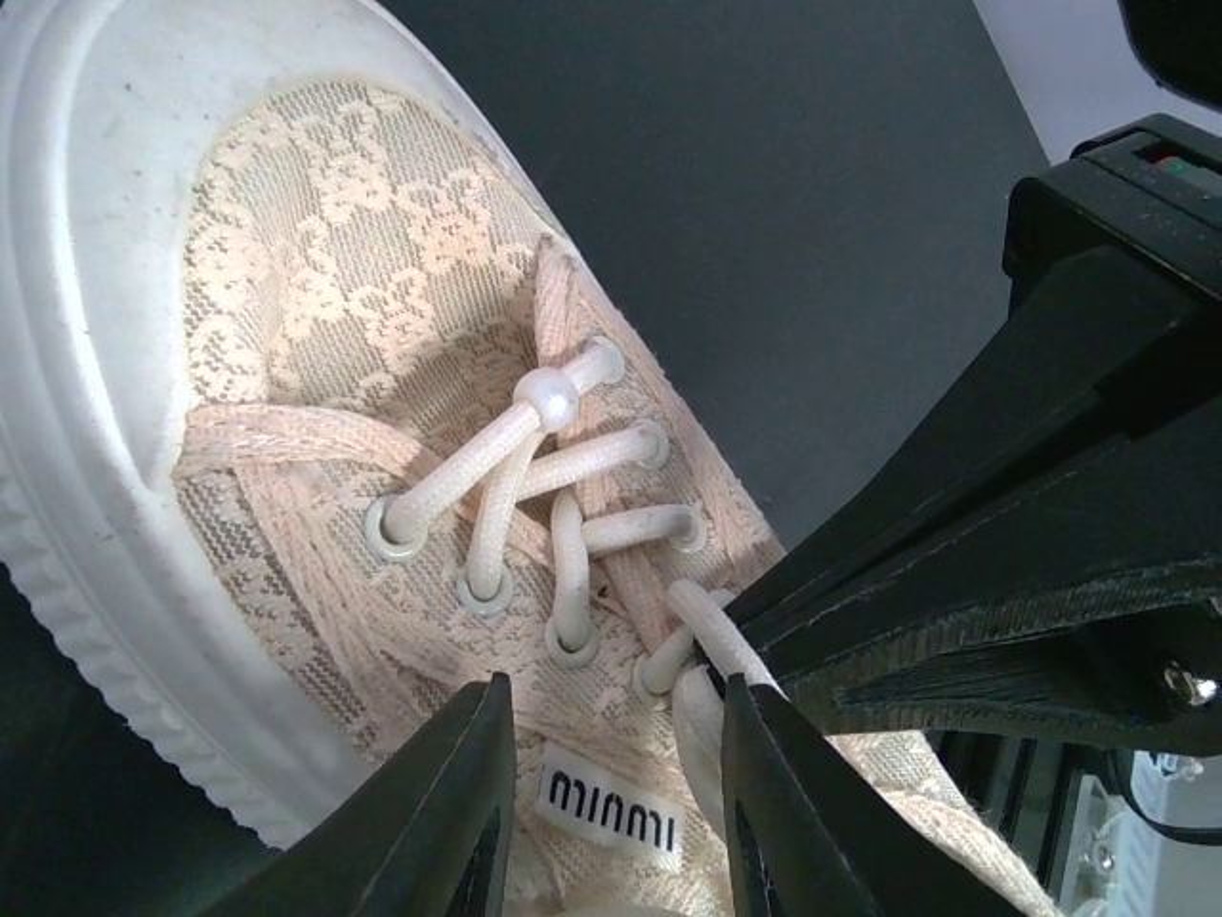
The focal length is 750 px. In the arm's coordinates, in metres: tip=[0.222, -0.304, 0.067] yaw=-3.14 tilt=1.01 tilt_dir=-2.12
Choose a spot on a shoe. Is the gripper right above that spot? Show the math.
Shoe: at (346, 453)
Spot straight below the gripper: (579, 725)
Gap right in the image ≈ -0.035 m
Gap up in the image ≈ 0.032 m
Image right, in the arm's axes = (cos(yaw), sin(yaw)) = (cos(-3.14), sin(-3.14)) = (-1.000, -0.002)
Image up, in the arm's axes = (-sin(yaw), cos(yaw)) = (0.002, -1.000)
Move = gap right × image right + gap up × image up = -0.035 × (-1.000, -0.002) + 0.032 × (0.002, -1.000) = (0.035, -0.032) m
Target = tip + move = (0.222, -0.304) + (0.035, -0.032) = (0.257, -0.336) m
Length of the move = √(0.035² + (-0.032)²) = 0.047 m
Lined up (within 0.02 m)? 0.047 ≥ 0.02, so no
